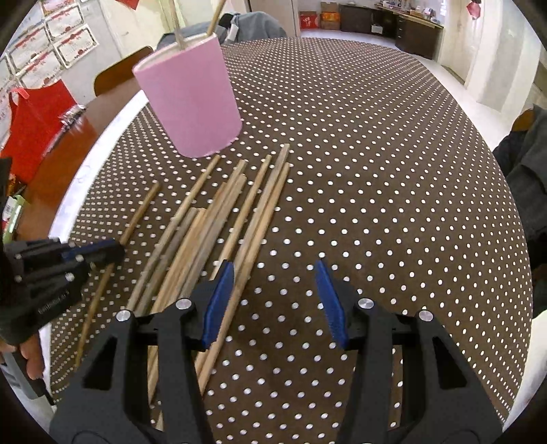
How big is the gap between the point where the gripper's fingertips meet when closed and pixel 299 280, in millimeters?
21

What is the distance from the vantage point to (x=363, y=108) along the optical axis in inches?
8.83

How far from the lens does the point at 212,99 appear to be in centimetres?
15.9

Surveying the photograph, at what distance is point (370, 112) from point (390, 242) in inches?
6.60

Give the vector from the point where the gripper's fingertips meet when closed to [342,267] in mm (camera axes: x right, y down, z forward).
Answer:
(46, 2, 9)

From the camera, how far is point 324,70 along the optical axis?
0.29 meters

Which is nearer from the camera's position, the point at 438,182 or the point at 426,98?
the point at 438,182

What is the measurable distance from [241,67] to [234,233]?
332 millimetres

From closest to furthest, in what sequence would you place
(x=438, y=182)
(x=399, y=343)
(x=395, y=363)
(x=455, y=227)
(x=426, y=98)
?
(x=399, y=343) → (x=395, y=363) → (x=455, y=227) → (x=438, y=182) → (x=426, y=98)

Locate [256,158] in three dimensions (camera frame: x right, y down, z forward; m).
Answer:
(-0.016, -0.050, 0.195)

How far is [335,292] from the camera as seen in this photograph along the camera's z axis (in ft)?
0.29

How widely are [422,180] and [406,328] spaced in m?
0.16

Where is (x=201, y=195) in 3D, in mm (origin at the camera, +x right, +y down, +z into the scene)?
(-65, -14, 182)

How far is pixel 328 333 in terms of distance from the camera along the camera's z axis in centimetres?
11.7

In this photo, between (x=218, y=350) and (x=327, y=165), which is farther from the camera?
(x=327, y=165)

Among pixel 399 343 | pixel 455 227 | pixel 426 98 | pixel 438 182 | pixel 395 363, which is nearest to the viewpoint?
pixel 399 343

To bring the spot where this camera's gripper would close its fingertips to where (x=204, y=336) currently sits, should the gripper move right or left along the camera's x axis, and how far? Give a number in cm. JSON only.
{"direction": "left", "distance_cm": 2.6}

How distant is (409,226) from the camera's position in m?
0.15

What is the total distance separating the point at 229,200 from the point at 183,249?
2.16 inches

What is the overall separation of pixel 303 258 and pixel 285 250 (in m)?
0.01

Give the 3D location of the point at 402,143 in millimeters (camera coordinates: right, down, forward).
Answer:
(140, -74, 191)

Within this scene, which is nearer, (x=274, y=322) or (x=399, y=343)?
(x=399, y=343)

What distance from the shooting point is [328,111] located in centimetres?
22.4

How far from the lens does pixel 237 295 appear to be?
0.14 m

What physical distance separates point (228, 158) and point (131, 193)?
118mm

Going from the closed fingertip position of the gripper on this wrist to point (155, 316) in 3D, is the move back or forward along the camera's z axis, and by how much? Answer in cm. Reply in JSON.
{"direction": "back", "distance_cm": 6.0}

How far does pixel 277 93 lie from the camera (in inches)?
10.05
